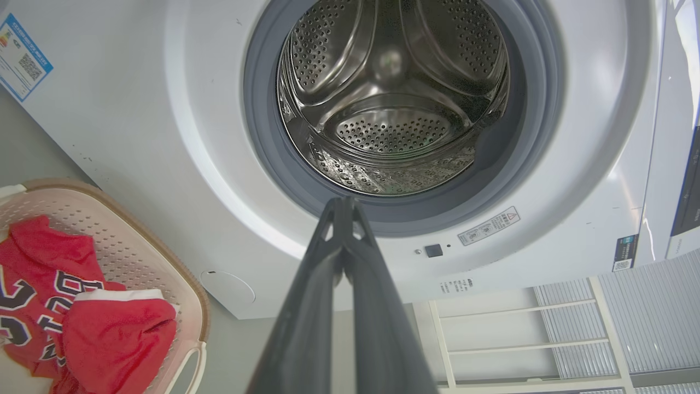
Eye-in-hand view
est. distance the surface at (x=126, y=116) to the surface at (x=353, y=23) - 18.8 in
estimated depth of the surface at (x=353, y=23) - 23.3 in
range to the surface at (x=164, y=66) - 11.4 in
